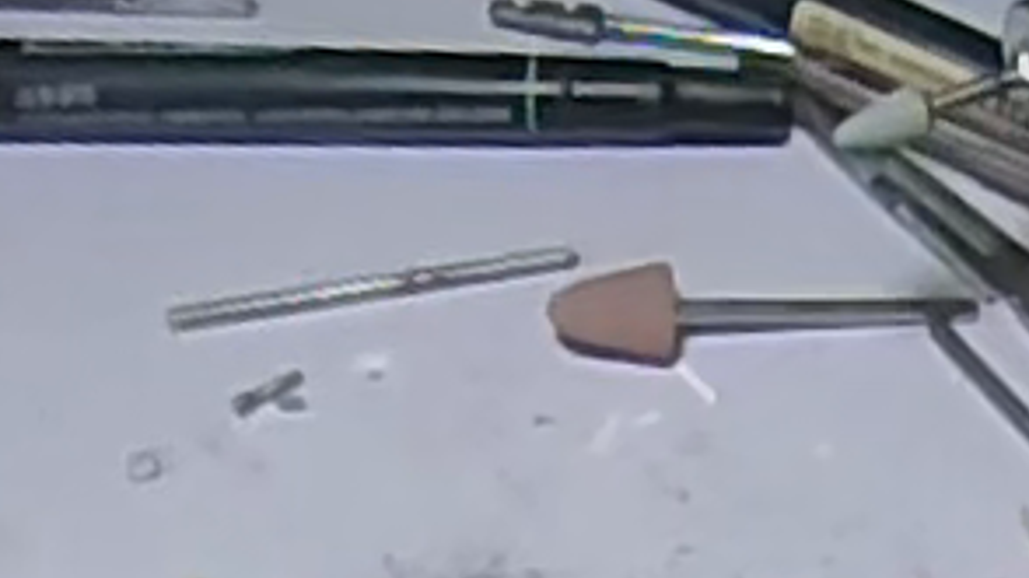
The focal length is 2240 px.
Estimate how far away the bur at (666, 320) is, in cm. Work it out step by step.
Endpoints: (546, 314), (974, 314)
True size ≈ 4.6 cm
Apparent size = 974 - 546 = 428 px
Depth = focal length × true size / apparent size = 2240 × 4.6 / 428 = 24.1 cm
